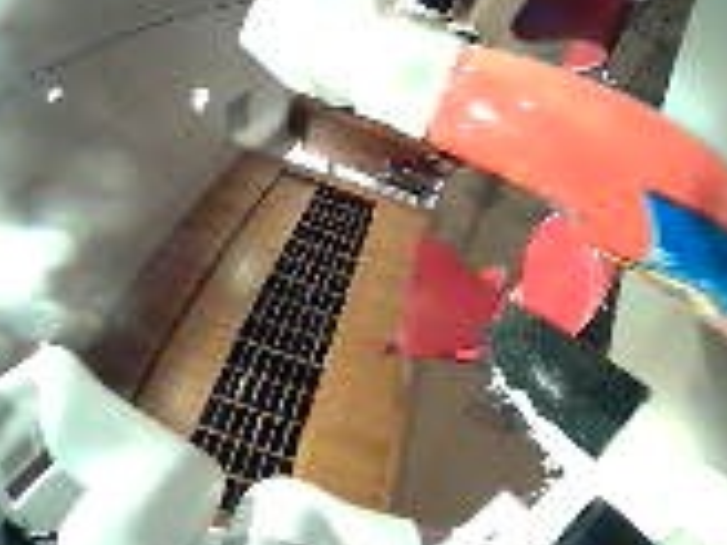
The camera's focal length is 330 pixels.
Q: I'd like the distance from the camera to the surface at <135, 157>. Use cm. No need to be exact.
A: 253 centimetres
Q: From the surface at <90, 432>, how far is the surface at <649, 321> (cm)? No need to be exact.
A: 44 centimetres
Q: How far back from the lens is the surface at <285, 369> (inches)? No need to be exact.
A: 116 inches
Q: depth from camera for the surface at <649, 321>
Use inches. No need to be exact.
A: 8 inches
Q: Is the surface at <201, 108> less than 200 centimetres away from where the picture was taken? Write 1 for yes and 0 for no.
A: 0
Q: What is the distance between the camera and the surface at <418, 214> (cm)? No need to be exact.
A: 456 centimetres
